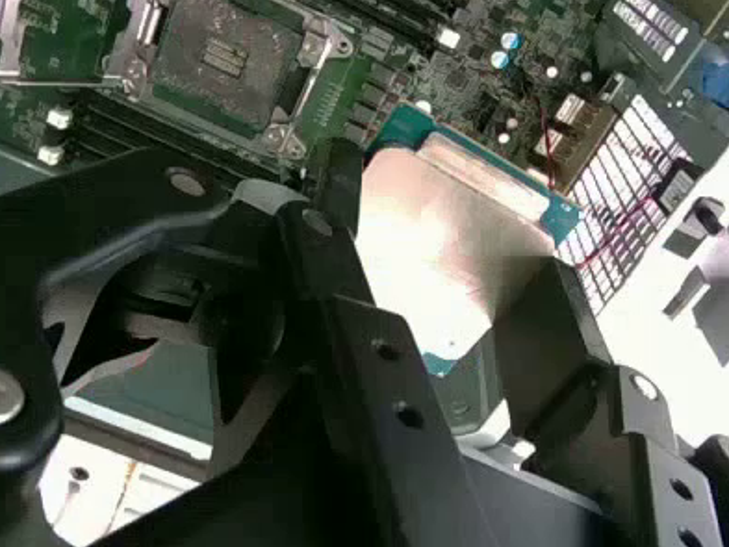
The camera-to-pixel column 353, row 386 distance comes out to 8 cm.
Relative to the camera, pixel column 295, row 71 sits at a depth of 32 cm.
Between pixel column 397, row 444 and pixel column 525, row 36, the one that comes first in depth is pixel column 397, row 444.
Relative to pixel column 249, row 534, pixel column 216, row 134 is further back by 27 cm.
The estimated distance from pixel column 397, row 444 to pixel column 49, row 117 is 32 cm.
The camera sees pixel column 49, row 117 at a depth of 34 cm.
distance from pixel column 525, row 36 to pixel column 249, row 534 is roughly 28 cm
